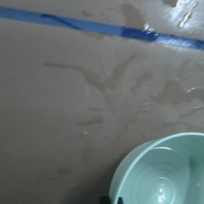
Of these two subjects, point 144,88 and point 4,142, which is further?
point 144,88

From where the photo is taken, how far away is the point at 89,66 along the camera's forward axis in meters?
0.180

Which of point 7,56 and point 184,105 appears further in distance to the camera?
point 184,105

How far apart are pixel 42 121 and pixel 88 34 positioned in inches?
3.50

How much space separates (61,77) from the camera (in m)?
0.175

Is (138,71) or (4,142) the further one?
(138,71)

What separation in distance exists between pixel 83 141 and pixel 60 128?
24 mm

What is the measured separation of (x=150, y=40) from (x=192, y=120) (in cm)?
8.9

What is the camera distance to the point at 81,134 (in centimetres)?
17.5

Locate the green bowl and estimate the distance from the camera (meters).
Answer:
[165, 170], 0.185 meters

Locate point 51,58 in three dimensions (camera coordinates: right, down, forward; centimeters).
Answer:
(-4.4, -3.8, 17.4)

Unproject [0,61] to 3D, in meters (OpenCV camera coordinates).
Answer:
(-0.086, -0.034, 0.165)

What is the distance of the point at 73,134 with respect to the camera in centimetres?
17.4

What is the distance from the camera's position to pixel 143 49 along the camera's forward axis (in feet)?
0.628

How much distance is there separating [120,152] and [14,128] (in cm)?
9.4

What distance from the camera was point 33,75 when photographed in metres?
0.170

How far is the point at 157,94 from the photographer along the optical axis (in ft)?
0.628

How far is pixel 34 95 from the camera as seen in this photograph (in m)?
0.169
